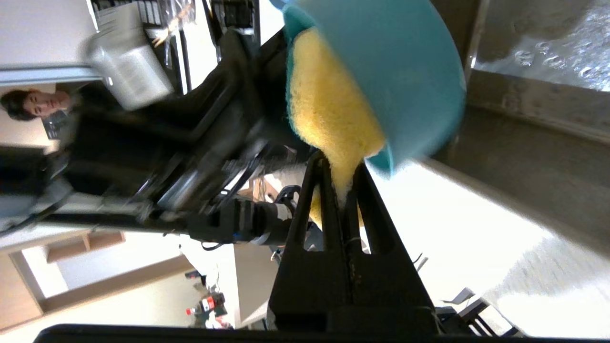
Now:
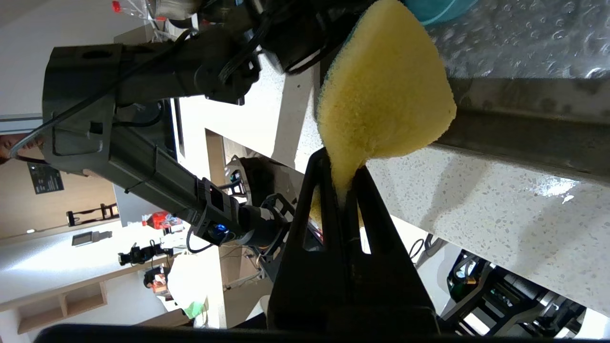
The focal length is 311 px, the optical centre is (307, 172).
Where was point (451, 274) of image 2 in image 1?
hidden
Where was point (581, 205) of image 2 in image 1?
out of view
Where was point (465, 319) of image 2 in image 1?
[484, 312]
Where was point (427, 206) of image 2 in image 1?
[499, 280]
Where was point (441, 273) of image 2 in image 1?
hidden
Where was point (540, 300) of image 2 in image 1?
hidden
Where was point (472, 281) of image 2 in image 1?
hidden
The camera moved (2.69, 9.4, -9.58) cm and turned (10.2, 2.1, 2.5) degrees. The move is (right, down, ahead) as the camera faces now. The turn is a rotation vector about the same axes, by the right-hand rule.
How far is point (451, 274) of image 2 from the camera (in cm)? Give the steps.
In image 1: hidden, so can't triangulate
Depth ~ 107.8 cm
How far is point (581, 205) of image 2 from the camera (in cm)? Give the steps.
In image 1: out of view, so can't triangulate
Depth ~ 23.5 cm
